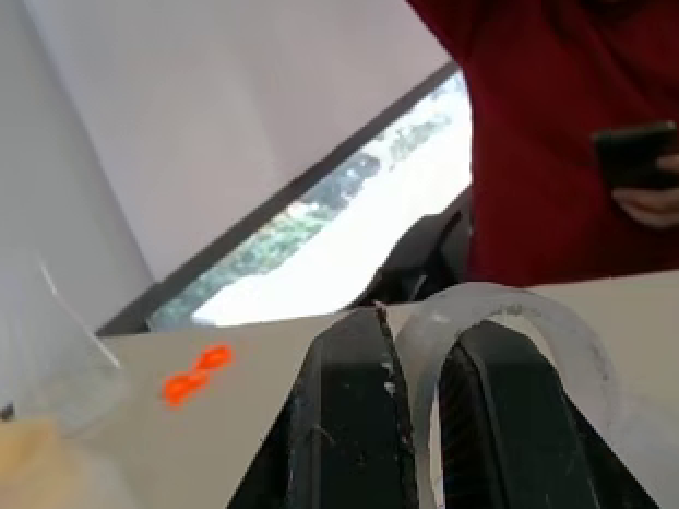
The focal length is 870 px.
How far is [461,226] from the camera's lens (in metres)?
1.133

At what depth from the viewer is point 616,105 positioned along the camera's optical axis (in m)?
0.943

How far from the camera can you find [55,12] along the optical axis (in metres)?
0.960

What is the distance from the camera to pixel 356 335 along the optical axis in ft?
0.289

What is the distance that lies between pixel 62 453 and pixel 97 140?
0.604m

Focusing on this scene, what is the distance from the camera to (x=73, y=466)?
0.451 metres

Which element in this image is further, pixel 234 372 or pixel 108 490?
pixel 234 372

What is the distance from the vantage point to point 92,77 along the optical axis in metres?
0.997

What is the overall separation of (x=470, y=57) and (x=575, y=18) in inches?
5.12

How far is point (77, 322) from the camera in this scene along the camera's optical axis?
2.099ft

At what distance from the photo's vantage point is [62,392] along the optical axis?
24.12 inches

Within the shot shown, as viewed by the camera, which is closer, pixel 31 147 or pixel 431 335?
pixel 431 335

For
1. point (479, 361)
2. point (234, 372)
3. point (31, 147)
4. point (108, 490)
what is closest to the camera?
point (479, 361)

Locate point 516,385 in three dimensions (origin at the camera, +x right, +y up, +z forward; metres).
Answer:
(0.016, -0.012, 0.077)

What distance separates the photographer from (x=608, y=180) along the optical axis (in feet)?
2.803

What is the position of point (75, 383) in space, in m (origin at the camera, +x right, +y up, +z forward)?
(-0.192, -0.094, 0.621)

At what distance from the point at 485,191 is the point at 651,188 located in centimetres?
22.6

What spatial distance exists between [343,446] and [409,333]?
0.092ft

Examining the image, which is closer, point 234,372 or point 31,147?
point 234,372

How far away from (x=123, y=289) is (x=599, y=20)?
620 mm

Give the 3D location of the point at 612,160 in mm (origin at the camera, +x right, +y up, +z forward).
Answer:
(265, 91, 837)

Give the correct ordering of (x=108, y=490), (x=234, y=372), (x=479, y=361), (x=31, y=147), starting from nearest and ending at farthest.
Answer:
(x=479, y=361)
(x=108, y=490)
(x=234, y=372)
(x=31, y=147)

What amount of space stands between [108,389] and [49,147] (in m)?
0.396
